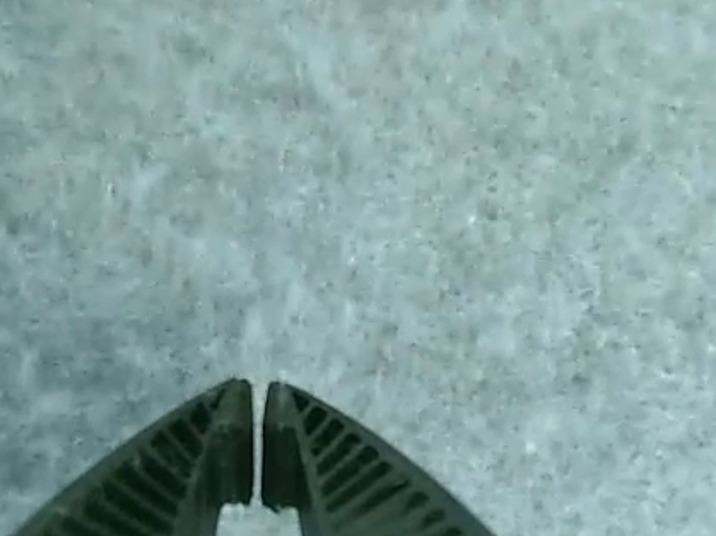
Query: Tell me the distance from the viewpoint to the point at 383,190. Measure in centimeters. Use a full sentence.
Result: The point at 383,190 is at a depth of 16.5 centimetres.
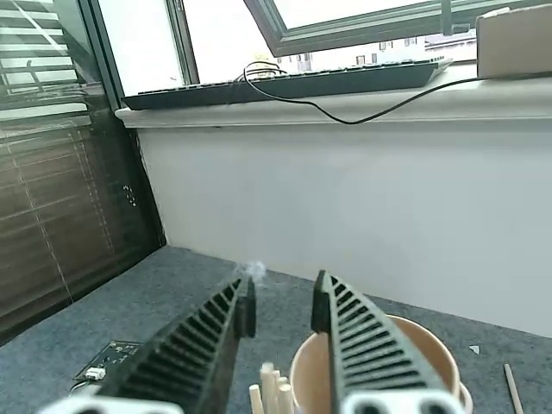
Query: Tell me the distance from the viewpoint to the point at 242,30. Measure in centimeters. Use a full sentence.
Result: The point at 242,30 is at a depth of 65.6 centimetres.
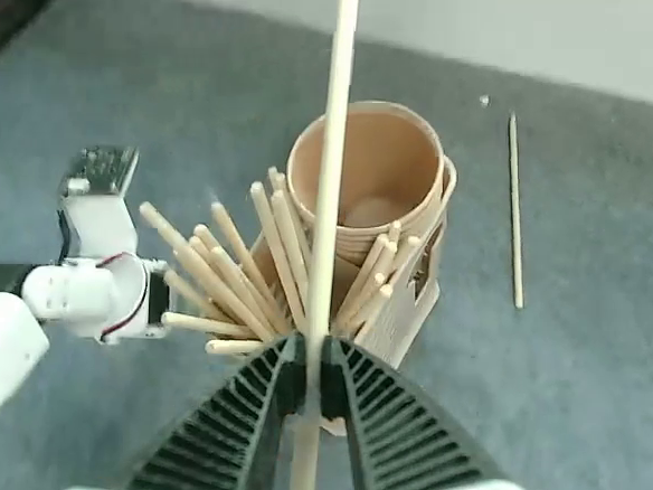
Query: Tell me the distance from the viewpoint to the point at 482,2. Measure in centimeters. Use a full sentence.
Result: The point at 482,2 is at a depth of 45.2 centimetres.
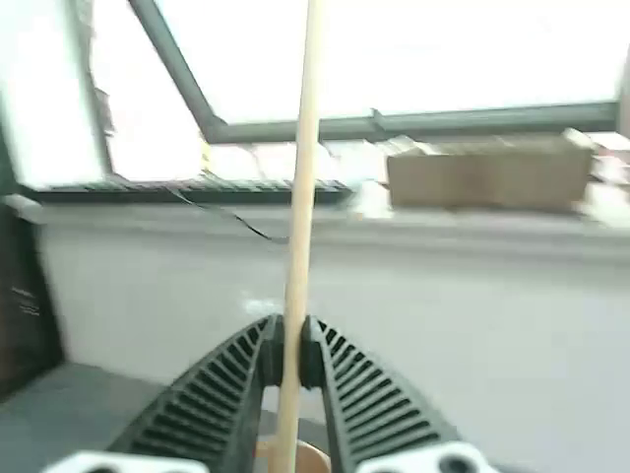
Query: Tell me the distance from the viewpoint to the point at 378,389. Measure in centimeters. Use a full sentence.
Result: The point at 378,389 is at a depth of 9.5 centimetres.
